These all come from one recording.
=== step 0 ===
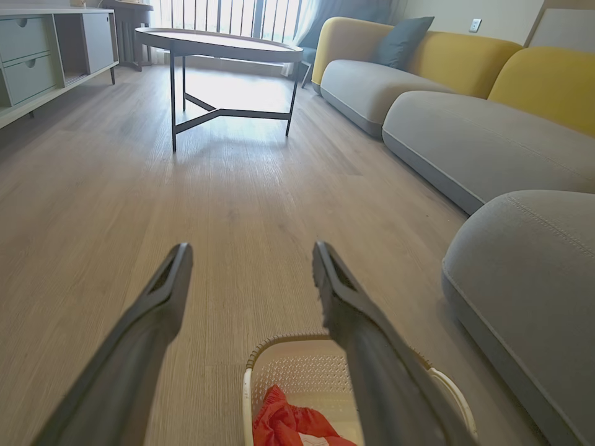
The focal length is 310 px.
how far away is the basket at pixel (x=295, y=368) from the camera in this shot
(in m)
0.52 metres.
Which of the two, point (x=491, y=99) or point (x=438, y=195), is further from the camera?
Point (x=491, y=99).
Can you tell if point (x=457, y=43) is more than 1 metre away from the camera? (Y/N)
Y.
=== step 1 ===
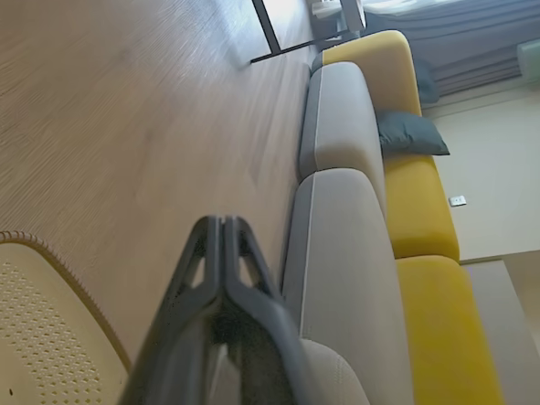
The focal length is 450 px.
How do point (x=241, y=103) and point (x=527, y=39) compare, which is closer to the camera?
Point (x=241, y=103).
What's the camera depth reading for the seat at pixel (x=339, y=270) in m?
1.47 metres.
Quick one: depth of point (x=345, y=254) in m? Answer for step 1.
1.51 metres.
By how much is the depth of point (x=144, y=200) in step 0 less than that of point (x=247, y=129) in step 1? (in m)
0.56 metres.
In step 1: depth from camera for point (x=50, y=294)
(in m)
0.48 metres.
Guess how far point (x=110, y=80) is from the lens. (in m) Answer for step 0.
2.12 metres.
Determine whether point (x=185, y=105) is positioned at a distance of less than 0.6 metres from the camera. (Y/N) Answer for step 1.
N.
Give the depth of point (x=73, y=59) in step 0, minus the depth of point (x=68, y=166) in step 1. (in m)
0.79 metres.
